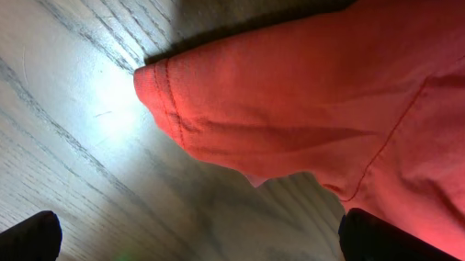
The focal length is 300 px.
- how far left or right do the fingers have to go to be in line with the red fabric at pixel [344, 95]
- 7.8 centimetres to the right.
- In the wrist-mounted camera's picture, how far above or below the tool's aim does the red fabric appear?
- 1.4 centimetres up.
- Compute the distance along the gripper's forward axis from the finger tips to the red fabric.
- 7.8 centimetres.
